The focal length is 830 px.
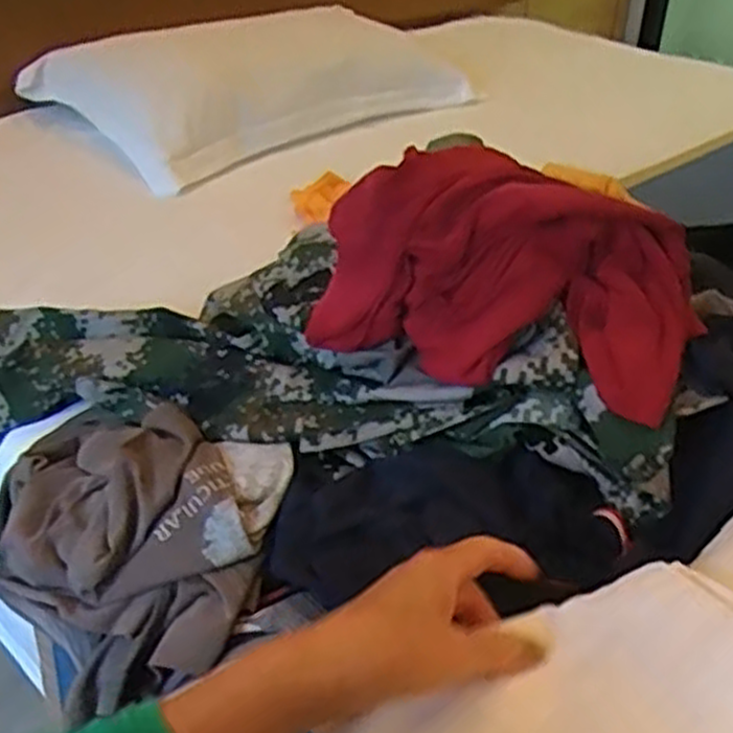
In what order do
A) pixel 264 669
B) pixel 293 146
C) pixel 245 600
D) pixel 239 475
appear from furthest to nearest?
pixel 293 146 → pixel 239 475 → pixel 245 600 → pixel 264 669

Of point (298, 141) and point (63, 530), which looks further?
point (298, 141)

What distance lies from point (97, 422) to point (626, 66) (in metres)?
1.309

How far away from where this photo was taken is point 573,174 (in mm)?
763

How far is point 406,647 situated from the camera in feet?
1.315

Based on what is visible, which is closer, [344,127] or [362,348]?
[362,348]

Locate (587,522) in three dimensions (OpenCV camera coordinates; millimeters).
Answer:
(152, 108, 573)

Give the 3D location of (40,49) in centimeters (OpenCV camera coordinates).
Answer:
(-50.1, -48.6, 127.2)

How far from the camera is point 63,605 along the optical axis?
1.940 feet

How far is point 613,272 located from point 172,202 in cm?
81.7

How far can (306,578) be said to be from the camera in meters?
0.571

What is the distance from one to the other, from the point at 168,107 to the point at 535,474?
935 millimetres

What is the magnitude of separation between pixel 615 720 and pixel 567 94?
1.465 m

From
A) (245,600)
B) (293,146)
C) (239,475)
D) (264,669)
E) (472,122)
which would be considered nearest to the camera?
(264,669)

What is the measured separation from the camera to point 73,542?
0.616m

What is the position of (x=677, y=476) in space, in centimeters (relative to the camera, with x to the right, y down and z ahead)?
(22.3, 7.9, 59.9)

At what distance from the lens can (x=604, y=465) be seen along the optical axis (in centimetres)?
58.3

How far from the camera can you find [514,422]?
0.590m

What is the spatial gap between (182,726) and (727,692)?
24.2cm

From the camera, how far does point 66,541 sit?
61.8 centimetres

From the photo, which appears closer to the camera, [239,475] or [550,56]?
[239,475]

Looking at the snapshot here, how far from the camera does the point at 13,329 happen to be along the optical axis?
818 mm

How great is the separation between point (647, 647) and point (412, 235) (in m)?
0.336
